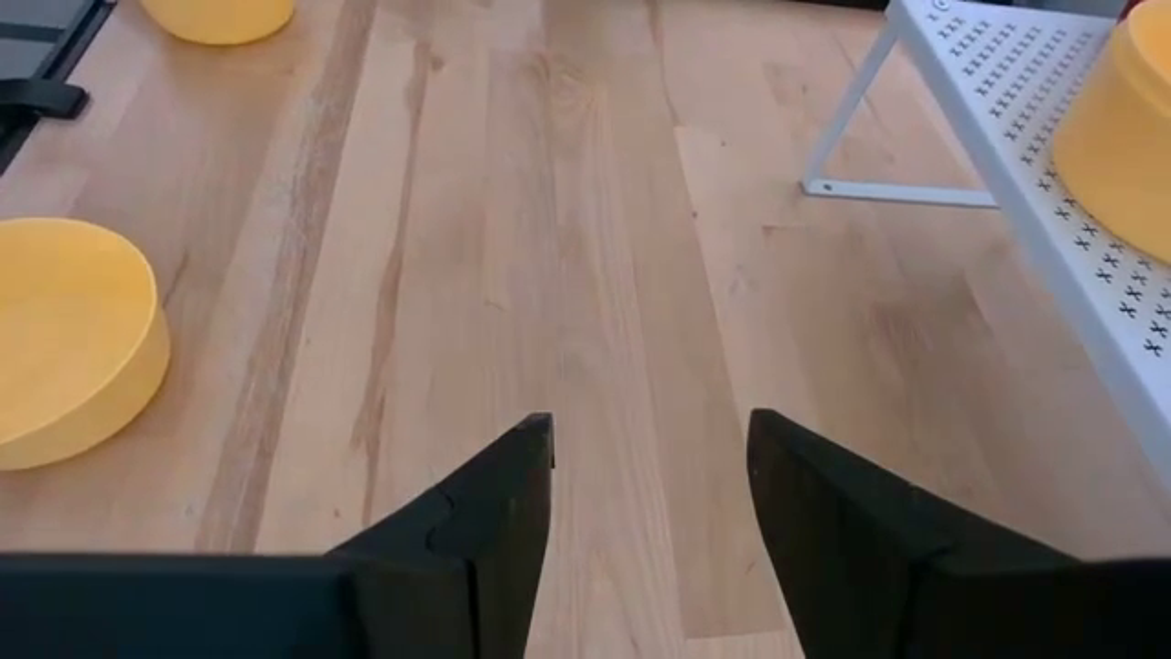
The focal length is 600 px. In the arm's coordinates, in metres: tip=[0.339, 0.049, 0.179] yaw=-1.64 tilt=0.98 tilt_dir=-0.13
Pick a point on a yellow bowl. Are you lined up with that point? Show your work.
Yellow bowl: pixel (74, 339)
Going straight down, the gripper lands at: (574, 618)
Error right in the image ~ -0.248 m
Error up in the image ~ 0.114 m
Image right, in the arm's axes = (cos(yaw), sin(yaw)) = (cos(-1.64), sin(-1.64)) = (-0.069, -0.998)
Image up, in the arm's axes = (-sin(yaw), cos(yaw)) = (0.998, -0.069)
Move = error right * image right + error up * image up = -0.248 * (-0.069, -0.998) + 0.114 * (0.998, -0.069) = (0.131, 0.240) m
New position = tip + move = (0.339, 0.049) + (0.131, 0.240) = (0.470, 0.289) m
Length of the move = sqrt(0.131**2 + 0.240**2) = 0.273 m
Lined up (within 0.02 m)? 0.273 >= 0.02, so no
